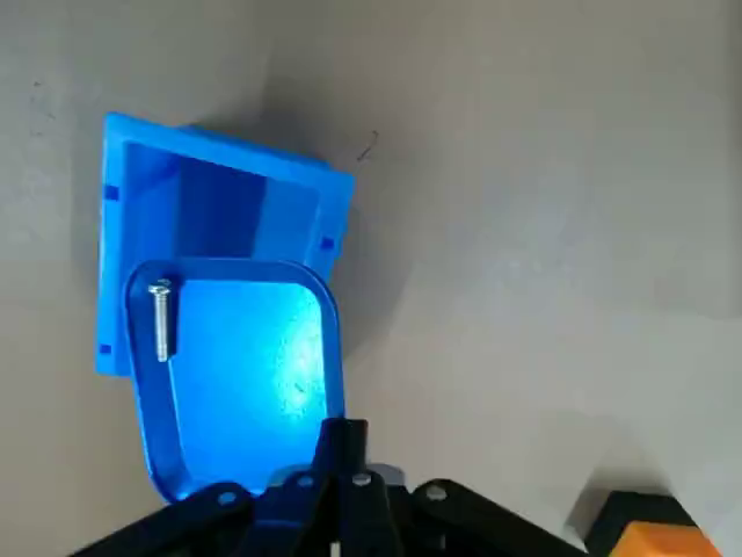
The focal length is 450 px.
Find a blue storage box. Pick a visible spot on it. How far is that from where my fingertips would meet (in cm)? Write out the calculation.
Where the fingertips would meet: at (347, 438), depth: about 15.6 cm
Blue storage box: at (189, 192), depth: about 27.4 cm
Forward = object depth - fingertip depth = 27.4 - 15.6 = 11.8 cm
Right of the fingertips: about -10.3 cm
Down from the fingertips: about -10.9 cm
Total distance = sqrt(forward^2 + right^2 + down^2) = sqrt(11.8^2 + (-10.3)^2 + (-10.9)^2) = 19.1 cm
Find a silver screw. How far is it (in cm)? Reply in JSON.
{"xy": [160, 290], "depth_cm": 16.8}
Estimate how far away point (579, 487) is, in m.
0.417
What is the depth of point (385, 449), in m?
0.384
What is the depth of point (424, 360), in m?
0.347
